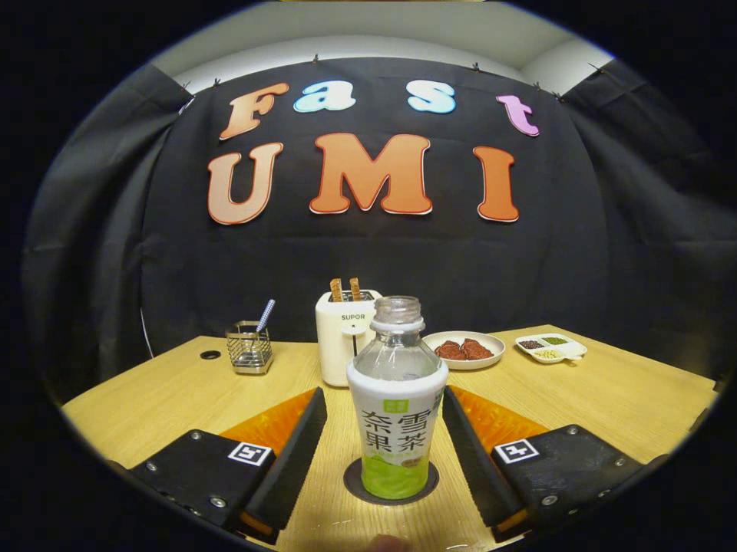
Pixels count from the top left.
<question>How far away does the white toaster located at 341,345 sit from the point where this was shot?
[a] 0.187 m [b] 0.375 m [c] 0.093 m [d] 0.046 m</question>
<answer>b</answer>
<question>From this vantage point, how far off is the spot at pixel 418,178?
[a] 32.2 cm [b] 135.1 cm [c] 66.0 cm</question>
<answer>c</answer>
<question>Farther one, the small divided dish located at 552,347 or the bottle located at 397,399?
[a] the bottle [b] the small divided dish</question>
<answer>b</answer>
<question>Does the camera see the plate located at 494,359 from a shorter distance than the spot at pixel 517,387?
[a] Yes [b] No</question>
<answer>b</answer>
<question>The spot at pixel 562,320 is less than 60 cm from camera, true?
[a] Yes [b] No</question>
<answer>b</answer>
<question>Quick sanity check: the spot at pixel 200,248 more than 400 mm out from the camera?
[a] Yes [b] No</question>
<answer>a</answer>
